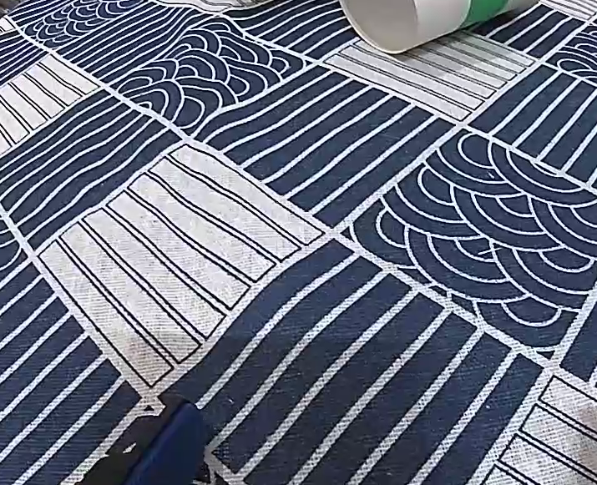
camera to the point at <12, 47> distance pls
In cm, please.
Maybe 29.0cm.

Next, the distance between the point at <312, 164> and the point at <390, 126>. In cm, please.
That's roughly 3.6cm.

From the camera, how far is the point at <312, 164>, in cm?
It's about 18.0cm away.

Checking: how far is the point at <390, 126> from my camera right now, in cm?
Roughly 19.1cm from the viewpoint.

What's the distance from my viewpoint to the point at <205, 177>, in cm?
Estimated at 18.0cm.

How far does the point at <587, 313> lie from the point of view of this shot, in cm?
Somewhere near 13.0cm.

